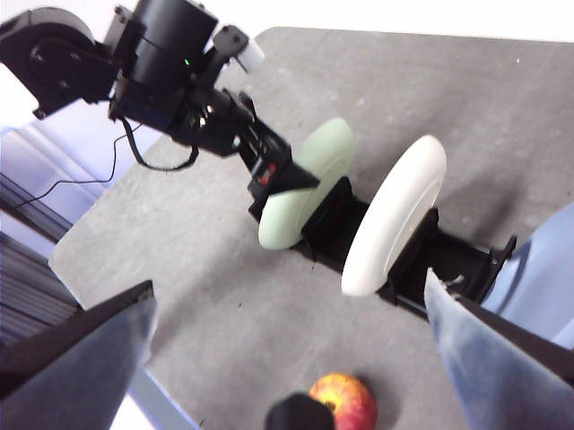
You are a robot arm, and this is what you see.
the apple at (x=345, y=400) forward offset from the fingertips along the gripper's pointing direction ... 20cm
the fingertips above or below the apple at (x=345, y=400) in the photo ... above
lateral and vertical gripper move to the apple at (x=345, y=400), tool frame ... 5cm to the right, then 25cm down
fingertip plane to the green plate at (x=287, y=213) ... 33cm
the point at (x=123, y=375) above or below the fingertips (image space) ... below
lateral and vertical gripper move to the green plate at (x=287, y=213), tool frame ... 1cm to the left, then 10cm down
